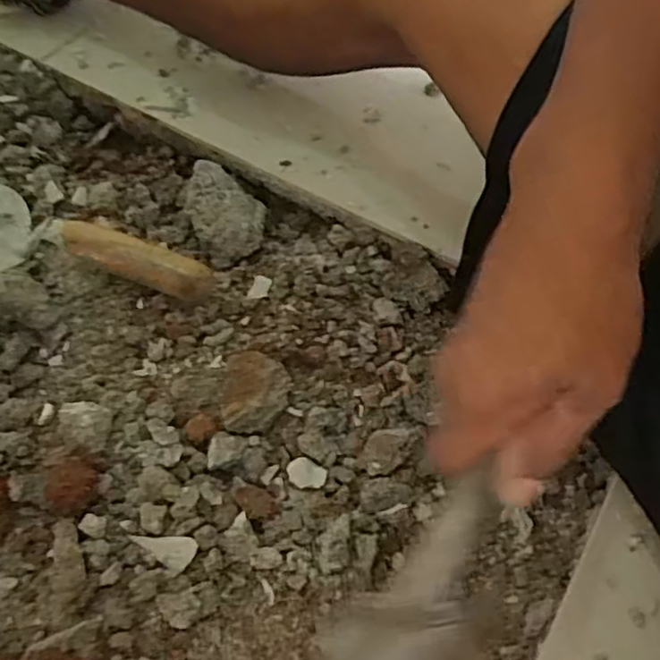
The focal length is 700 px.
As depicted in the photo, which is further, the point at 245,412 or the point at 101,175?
the point at 101,175

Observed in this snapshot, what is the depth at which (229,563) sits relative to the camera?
1.452 feet

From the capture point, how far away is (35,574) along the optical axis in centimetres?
42.5

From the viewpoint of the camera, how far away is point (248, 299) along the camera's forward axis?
55.6cm

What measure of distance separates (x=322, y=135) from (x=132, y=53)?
8.24 inches

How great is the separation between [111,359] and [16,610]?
175mm

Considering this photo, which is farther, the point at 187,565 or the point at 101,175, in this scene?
the point at 101,175

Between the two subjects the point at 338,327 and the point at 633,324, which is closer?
the point at 633,324

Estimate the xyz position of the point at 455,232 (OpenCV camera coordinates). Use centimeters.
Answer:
(10.0, -7.8, 56.1)

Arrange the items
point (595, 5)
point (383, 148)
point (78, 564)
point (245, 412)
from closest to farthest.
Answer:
1. point (595, 5)
2. point (78, 564)
3. point (245, 412)
4. point (383, 148)

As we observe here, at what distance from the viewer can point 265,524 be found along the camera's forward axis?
46.0cm

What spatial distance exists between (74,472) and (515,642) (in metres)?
0.29

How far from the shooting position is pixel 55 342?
512 mm

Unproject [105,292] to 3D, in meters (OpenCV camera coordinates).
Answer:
(-0.170, -0.028, 0.531)

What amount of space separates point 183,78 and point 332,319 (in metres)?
0.28

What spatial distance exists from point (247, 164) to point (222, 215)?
2.46 inches

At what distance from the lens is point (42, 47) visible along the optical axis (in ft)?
2.20

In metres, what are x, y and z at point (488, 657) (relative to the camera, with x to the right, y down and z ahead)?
(0.098, 0.203, 0.435)

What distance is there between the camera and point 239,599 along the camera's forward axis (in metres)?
0.44

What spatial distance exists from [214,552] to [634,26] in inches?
14.24

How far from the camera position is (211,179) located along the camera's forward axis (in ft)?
1.87

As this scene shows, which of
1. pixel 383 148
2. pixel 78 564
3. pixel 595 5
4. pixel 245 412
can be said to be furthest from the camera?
pixel 383 148

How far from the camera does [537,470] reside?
0.31m
